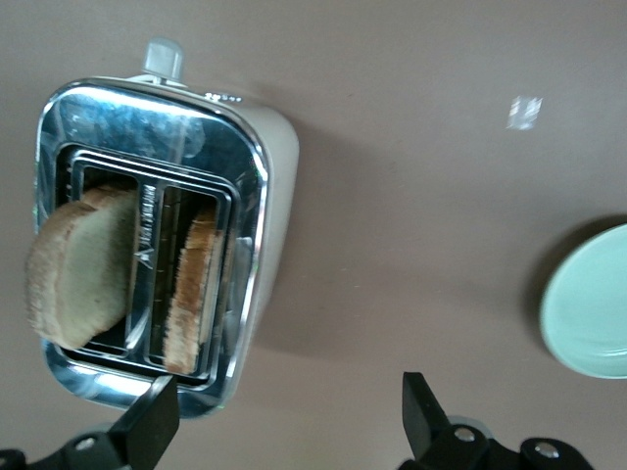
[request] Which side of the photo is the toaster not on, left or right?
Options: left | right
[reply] right
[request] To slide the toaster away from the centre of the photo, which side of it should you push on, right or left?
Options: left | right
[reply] right
